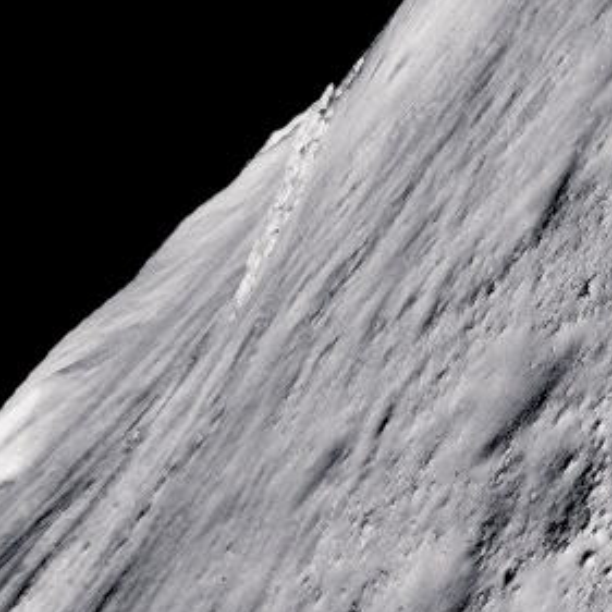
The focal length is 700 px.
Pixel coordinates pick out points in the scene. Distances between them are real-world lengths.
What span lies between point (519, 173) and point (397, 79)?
12.7 metres

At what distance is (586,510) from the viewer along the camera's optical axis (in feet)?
14.4

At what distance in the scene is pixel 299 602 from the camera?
7.67m

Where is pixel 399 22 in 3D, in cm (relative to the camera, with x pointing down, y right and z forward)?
(-1017, 342, 2336)

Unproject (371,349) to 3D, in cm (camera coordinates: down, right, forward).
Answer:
(53, 97, 994)

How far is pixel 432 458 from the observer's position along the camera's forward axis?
21.7 ft

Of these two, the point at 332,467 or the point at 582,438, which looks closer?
the point at 582,438

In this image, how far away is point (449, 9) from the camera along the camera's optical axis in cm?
1882

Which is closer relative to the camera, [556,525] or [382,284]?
[556,525]

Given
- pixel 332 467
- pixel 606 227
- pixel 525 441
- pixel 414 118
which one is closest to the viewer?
pixel 525 441

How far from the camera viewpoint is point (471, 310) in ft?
24.6

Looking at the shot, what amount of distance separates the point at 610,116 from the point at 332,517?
5.19 meters

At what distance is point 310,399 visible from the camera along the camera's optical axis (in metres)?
11.4

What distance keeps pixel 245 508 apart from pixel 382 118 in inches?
468

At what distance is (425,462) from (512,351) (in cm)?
132

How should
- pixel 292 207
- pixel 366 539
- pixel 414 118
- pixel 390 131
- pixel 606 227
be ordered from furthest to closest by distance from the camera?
1. pixel 292 207
2. pixel 390 131
3. pixel 414 118
4. pixel 366 539
5. pixel 606 227

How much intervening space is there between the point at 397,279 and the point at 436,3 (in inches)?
537

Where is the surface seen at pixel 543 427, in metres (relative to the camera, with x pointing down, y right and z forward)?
(0.85, 1.77, 5.23)

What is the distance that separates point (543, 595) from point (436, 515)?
165cm

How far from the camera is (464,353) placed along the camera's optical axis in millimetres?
7098

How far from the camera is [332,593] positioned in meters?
7.08

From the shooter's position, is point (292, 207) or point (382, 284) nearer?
point (382, 284)

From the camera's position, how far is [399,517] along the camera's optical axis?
6.61 metres
